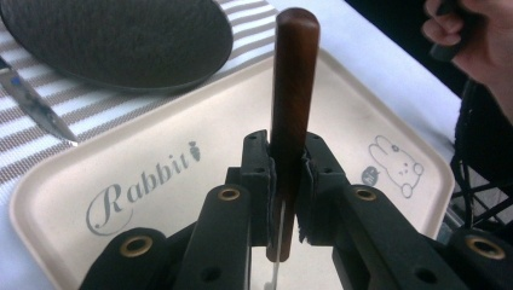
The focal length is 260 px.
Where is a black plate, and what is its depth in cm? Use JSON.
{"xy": [121, 41], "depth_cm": 25.9}
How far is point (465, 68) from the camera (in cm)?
29.8
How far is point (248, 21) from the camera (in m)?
0.371
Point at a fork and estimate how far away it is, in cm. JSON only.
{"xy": [294, 85], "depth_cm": 7.7}
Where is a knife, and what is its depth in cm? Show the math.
Pixel: (36, 109)
Edges: (25, 113), (40, 98)
Size in pixels = sqrt((40 - 25)^2 + (113 - 98)^2) = 21 px
Actual size: about 1.6 cm
Depth = focal length * actual size / size in pixels = 260 * 1.6 / 21 = 19.8 cm
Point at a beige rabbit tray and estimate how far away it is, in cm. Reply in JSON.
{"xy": [182, 150], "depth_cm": 22.8}
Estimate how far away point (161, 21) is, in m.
0.294
